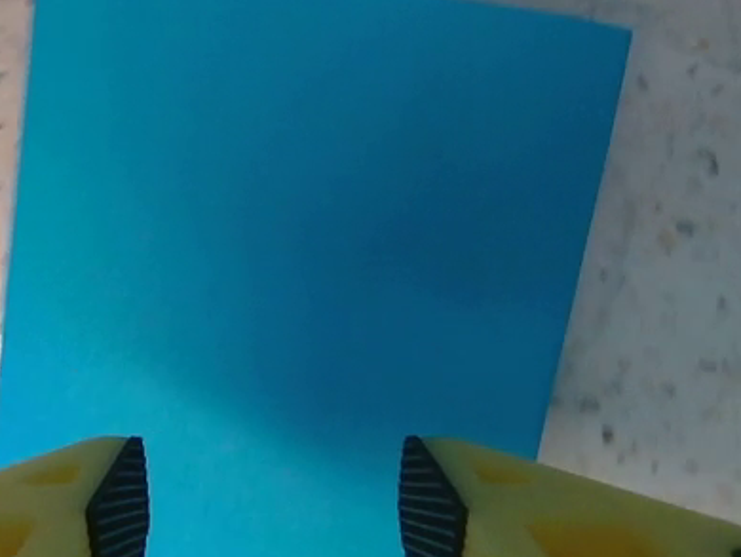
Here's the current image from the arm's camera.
**the move, not forward, that aims the claw at the blue paper sheet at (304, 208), in centimetres?**
right by 0.5 centimetres, up by 1.9 centimetres

**how much further forward from the gripper tips to the blue paper sheet
A: 0.9 centimetres B: 7.6 centimetres C: 3.7 centimetres D: 1.8 centimetres**
C

